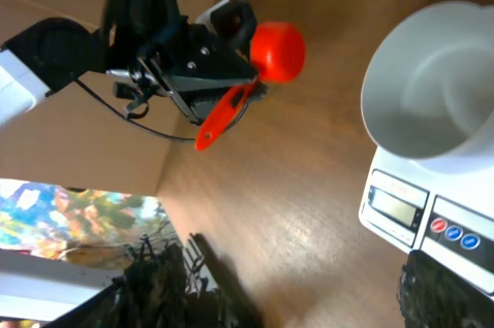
forward distance from the fingertips along the gripper's axis to the scale located at (462, 216)	0.150 meters
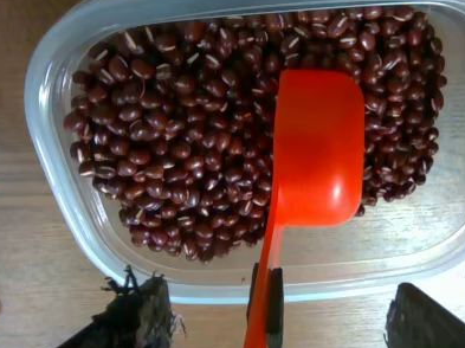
forward distance from the fingertips along the gripper's axis to the container located at (415, 237)	0.123 meters
